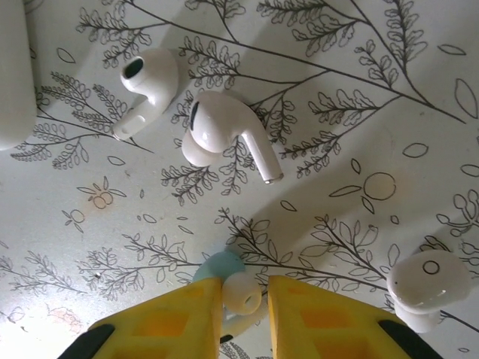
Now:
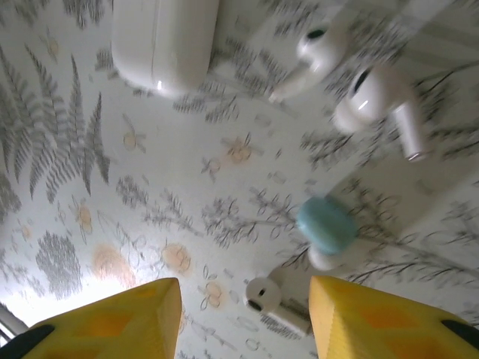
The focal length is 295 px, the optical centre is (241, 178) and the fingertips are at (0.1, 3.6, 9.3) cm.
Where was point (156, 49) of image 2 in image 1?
out of view
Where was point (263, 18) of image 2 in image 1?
[88, 45]
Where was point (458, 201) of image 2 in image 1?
[320, 214]
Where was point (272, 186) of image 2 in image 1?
[144, 228]
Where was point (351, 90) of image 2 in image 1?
[190, 122]
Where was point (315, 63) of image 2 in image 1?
[149, 95]
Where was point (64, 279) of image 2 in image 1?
out of view
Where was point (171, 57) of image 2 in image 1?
out of view
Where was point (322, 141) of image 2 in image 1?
[182, 175]
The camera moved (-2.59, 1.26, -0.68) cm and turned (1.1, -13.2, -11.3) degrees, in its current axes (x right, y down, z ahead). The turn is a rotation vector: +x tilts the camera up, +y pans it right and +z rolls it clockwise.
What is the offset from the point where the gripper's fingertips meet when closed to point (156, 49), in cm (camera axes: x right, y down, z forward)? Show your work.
Same point in image 1: out of view, so can't triangulate
Depth by eye: about 10.6 cm
Right of the camera = (x - centre x) * depth / focal length = (156 - 241) * 10.6 / 295 = -3.1 cm
Down from the camera = (y - centre y) * depth / focal length = (49 - 178) * 10.6 / 295 = -4.6 cm
Offset = (right, down, depth) - fingertips = (-3.1, -4.6, 10.6) - (0.1, 3.6, 9.3) = (-3.2, -8.2, 1.3) cm
Would closing now pinch that exact spot? no
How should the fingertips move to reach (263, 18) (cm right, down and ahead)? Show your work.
Same point in image 1: (88, 45)
Lens distortion: small
Corrected for the turn = (88, 45) rotated by (-1.1, 13.2, 11.3) degrees = (192, 43)
Disparity in x = 192 - 263 = -71 px
Pixels from centre = 192 - 241 = -49 px
Depth = (focal length * move right - pixels from centre * move ahead) / disparity = (295 * (-2.59) - (-49) * (-0.68)) / (-71) = (-764.05 - 33.32) / (-71) = -797.37 / (-71) = 11.2 cm
Right of the camera = (x - centre x) * depth / focal length = (263 - 241) * 11.2 / 295 = 0.8 cm
Down from the camera = (y - centre y) * depth / focal length = (18 - 178) * 11.2 / 295 = -6.1 cm
Offset = (right, down, depth) - fingertips = (0.8, -6.1, 11.2) - (0.1, 3.6, 9.3) = (0.7, -9.7, 1.9) cm
Would closing now pinch that exact spot? no
